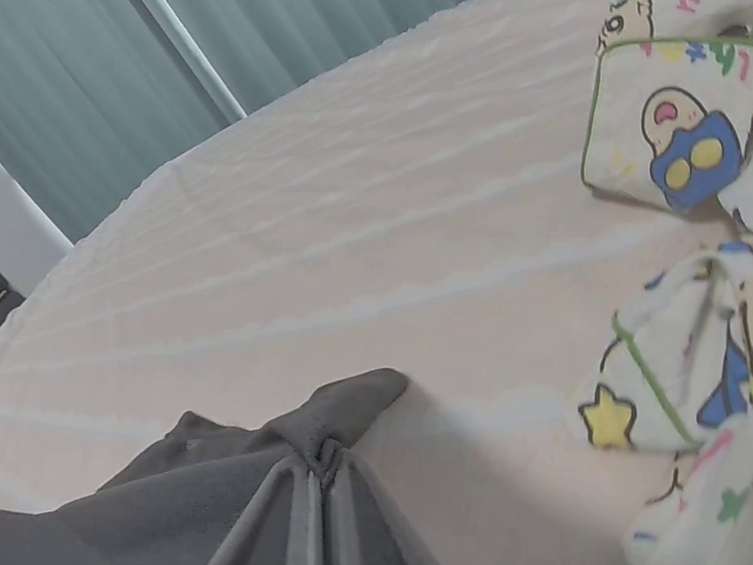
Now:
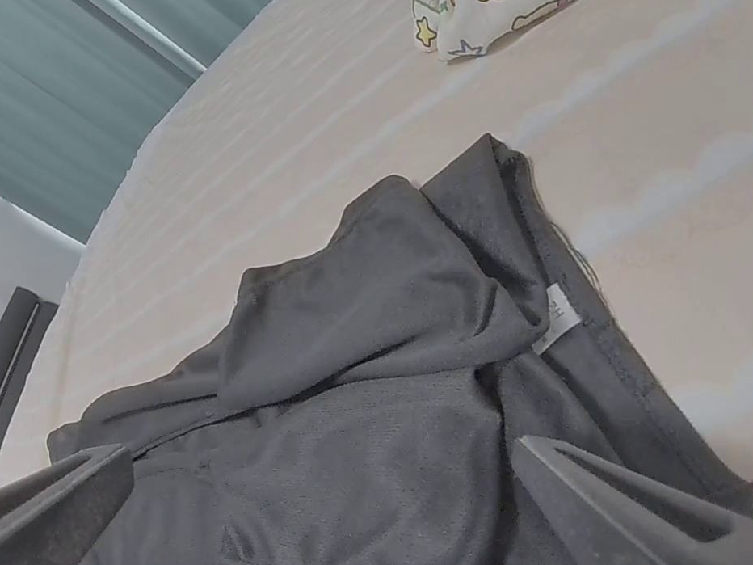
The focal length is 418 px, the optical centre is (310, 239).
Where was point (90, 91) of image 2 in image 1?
[121, 98]
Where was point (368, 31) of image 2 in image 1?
[454, 231]
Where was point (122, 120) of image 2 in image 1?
[145, 138]
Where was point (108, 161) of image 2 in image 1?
[120, 174]
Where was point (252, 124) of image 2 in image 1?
[231, 277]
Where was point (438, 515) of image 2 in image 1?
out of view
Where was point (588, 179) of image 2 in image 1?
out of view
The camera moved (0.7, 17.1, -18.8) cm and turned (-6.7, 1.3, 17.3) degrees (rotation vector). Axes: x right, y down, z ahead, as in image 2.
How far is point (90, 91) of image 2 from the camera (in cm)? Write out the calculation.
Match in image 1: (121, 98)
Lens distortion: too large to triangulate
Estimated depth ~ 176.8 cm
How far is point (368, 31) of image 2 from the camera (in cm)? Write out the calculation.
Match in image 1: (454, 231)
Lens distortion: too large to triangulate
Estimated depth ~ 43.0 cm
